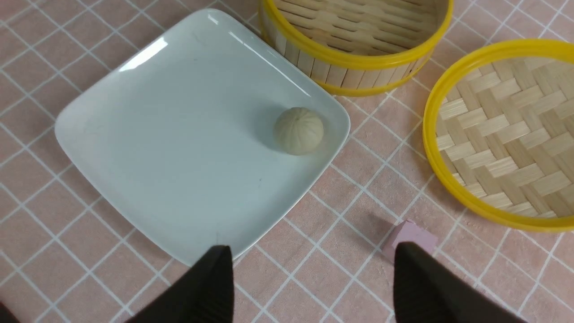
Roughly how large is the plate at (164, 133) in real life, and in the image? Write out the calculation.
Actual size ≈ 24.1 cm
Edges: (122, 214), (280, 55)
Apparent size = √((280 − 122)² + (214 − 55)²) = 224 px
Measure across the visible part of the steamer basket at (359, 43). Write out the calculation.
Actual size ≈ 17.6 cm
Edges: (274, 48), (433, 48)
Apparent size = 433 − 274 = 159 px
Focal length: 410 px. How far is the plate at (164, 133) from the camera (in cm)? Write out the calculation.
Depth = focal length × actual size ÷ apparent size = 410 × 24.1 ÷ 224 = 44.1 cm
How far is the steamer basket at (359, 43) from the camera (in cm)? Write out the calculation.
Depth = focal length × actual size ÷ apparent size = 410 × 17.6 ÷ 159 = 45.4 cm
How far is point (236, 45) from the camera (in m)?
0.480
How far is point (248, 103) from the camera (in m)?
0.459
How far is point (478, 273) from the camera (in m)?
0.413
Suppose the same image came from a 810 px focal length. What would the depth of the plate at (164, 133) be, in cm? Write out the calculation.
Depth = focal length × actual size ÷ apparent size = 810 × 24.1 ÷ 224 = 87.1 cm
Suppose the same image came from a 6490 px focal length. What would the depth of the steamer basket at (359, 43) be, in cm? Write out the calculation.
Depth = focal length × actual size ÷ apparent size = 6490 × 17.6 ÷ 159 = 718.4 cm
